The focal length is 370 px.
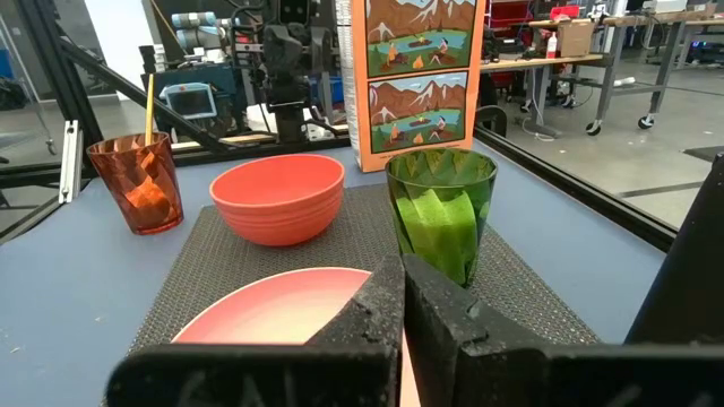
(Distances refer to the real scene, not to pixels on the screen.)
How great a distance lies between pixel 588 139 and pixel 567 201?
313.2cm

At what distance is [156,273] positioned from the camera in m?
0.39

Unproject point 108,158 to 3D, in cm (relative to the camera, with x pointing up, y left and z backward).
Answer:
(5.2, 28.8, -40.7)

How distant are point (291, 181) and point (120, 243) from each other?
224 mm

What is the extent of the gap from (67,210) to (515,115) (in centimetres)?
381.2

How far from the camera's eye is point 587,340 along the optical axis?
0.879 feet

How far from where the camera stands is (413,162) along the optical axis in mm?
336

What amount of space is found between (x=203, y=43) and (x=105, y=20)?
94.27 inches

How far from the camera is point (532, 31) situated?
3.49 m

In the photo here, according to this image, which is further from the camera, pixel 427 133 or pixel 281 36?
pixel 427 133

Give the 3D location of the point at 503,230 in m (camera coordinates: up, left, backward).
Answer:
(-0.029, -0.162, -0.417)

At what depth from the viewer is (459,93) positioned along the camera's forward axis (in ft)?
1.85

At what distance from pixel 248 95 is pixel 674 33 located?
3.46 meters

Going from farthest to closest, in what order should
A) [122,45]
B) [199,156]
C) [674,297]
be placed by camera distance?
[122,45] → [199,156] → [674,297]

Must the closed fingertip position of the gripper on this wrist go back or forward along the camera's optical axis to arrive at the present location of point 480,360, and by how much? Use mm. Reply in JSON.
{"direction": "back", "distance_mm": 59}

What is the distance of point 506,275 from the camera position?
1.124 ft

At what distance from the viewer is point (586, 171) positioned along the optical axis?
2.50 m

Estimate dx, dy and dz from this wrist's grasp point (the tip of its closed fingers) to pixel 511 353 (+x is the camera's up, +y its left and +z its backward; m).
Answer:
(0.002, -0.006, 0.068)

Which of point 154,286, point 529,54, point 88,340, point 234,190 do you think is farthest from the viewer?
point 529,54

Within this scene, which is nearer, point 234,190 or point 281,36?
point 234,190

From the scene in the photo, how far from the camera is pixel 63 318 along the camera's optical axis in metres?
0.33

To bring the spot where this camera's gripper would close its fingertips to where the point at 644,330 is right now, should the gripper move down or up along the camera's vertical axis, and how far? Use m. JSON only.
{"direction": "down", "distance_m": 0.049}

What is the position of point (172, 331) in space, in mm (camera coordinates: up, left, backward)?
(-107, 161, -306)

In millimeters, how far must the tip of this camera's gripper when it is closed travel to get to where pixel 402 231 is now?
200

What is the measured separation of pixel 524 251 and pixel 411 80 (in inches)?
11.79

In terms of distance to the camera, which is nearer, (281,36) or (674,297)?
(674,297)

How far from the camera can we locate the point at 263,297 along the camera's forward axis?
303 millimetres
